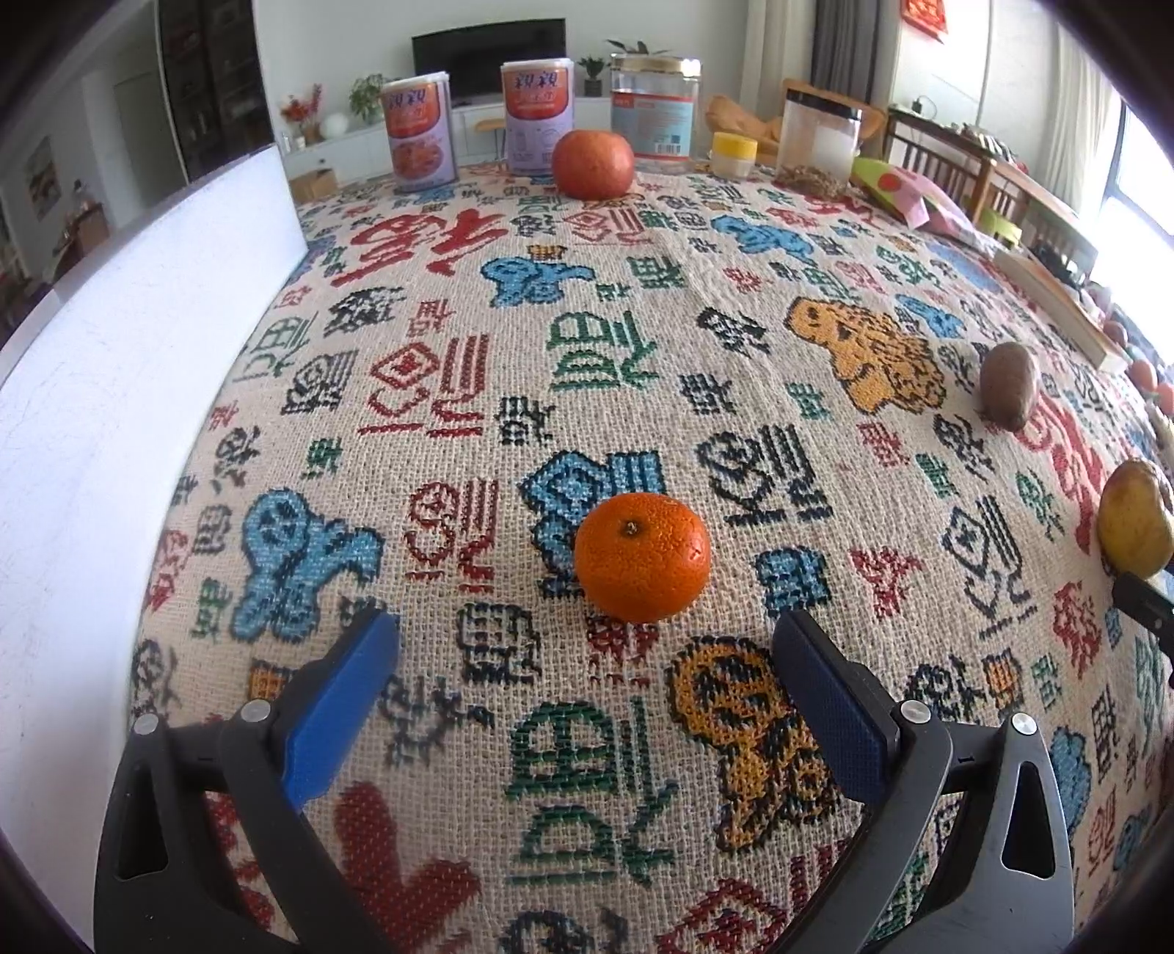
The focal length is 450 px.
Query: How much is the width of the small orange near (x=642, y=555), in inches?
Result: About 1.3 in
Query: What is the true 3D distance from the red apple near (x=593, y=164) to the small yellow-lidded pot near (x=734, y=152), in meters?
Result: About 0.180 m
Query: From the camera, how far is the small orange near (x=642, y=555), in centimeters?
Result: About 9.8 cm
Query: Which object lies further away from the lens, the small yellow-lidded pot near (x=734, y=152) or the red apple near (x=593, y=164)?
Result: The small yellow-lidded pot
